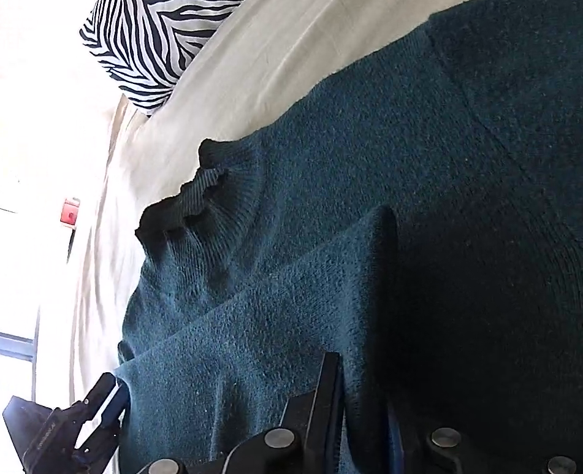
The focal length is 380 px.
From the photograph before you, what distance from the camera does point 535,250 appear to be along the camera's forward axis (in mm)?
85

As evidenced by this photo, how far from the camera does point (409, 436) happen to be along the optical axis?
0.072 m

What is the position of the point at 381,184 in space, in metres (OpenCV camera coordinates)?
(0.033, -0.020, 0.137)

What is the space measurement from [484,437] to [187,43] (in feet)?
2.035

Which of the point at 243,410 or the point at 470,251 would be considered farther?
the point at 243,410

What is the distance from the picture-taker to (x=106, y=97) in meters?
1.957

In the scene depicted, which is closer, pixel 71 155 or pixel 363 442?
pixel 363 442

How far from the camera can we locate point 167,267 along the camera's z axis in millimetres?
276

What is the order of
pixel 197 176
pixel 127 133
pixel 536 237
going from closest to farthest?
pixel 536 237 < pixel 197 176 < pixel 127 133

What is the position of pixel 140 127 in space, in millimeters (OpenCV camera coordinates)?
(-304, -216, 693)

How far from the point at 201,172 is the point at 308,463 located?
21.7 centimetres

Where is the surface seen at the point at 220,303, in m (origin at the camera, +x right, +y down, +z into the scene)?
(-0.041, 0.036, 0.210)

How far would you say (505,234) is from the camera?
0.093 m

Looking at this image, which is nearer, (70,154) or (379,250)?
(379,250)

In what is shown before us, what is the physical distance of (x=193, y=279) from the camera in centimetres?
24.1

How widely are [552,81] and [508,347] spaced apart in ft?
0.265

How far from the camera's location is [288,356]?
0.151 metres

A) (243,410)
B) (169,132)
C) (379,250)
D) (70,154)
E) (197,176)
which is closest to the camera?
(379,250)

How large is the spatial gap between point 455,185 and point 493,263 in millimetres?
29

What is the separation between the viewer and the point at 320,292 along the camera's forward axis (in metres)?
0.143

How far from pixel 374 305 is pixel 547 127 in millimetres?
73

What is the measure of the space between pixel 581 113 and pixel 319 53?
0.162 meters

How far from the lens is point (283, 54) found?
0.254 metres
